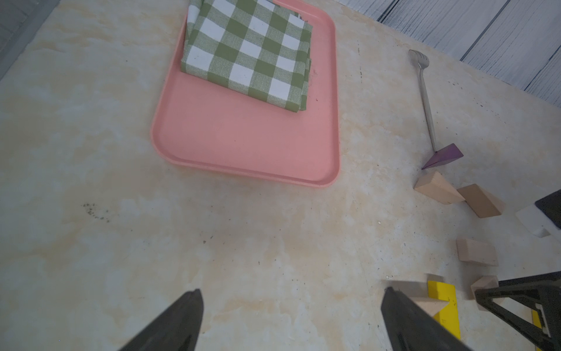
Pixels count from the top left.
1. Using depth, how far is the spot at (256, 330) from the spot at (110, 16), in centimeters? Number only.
37.3
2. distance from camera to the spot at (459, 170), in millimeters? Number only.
343
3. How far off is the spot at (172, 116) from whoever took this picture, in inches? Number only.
8.8
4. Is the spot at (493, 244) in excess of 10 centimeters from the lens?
yes
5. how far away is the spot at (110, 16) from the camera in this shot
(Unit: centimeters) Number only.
23.8
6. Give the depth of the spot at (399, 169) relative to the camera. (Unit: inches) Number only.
11.9
